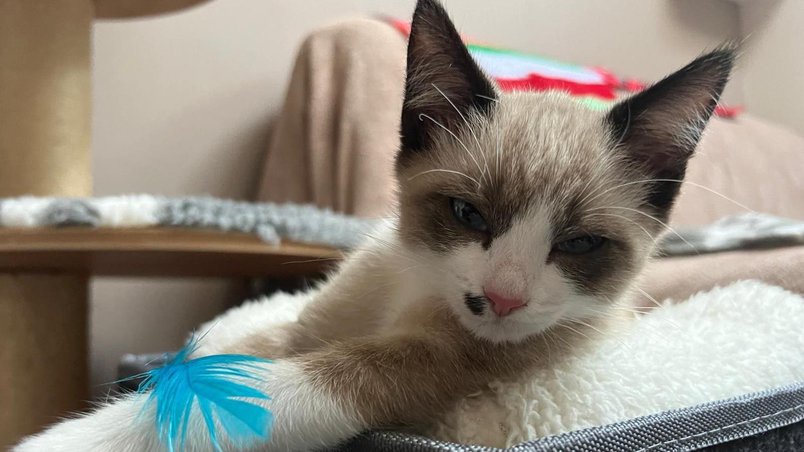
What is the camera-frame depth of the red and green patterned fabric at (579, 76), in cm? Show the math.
Edge pixels: (393, 27), (741, 112)
Actual size across the view ~ 26.7 cm
Apparent size = sqrt((741 - 393)**2 + (112 - 27)**2) = 358 px
Focal length ~ 720 px
Depth = focal length * actual size / apparent size = 720 * 26.7 / 358 = 53.7 cm
